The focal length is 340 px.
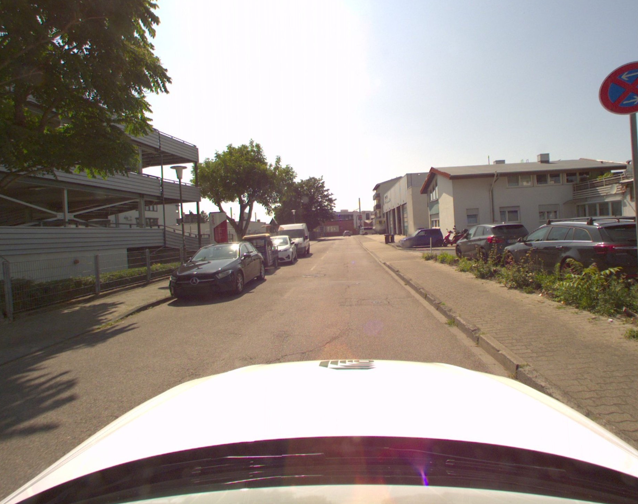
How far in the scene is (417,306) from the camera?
6575mm

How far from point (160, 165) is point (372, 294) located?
1887 centimetres

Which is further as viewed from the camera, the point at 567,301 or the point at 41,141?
the point at 41,141

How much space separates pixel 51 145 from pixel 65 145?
12.9 inches

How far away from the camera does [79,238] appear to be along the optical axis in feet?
54.3

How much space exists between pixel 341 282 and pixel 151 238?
15.3 metres

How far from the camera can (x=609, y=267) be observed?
500 cm

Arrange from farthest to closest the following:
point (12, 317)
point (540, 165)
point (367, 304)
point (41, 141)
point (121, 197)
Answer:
point (540, 165) → point (121, 197) → point (41, 141) → point (12, 317) → point (367, 304)

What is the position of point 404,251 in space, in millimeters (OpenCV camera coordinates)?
(6063, -79, 23051)

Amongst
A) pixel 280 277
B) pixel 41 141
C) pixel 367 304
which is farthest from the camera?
pixel 280 277

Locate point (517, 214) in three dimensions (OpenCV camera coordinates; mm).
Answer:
(16143, -2939, 25893)

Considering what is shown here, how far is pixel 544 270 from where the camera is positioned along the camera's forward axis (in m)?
6.82

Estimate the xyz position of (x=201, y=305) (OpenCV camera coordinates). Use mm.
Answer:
(-2697, 1214, 8160)

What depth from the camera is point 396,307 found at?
21.8 ft

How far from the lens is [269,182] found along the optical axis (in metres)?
28.4

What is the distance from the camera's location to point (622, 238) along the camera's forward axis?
611cm

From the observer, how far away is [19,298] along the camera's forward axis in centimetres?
815

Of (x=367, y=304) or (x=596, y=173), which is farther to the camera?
(x=596, y=173)

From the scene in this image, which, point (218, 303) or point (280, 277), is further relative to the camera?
point (280, 277)

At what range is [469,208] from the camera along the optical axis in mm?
26053

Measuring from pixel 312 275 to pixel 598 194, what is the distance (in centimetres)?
2363

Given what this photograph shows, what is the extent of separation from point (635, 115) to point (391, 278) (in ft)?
25.3

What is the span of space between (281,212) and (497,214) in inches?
1831
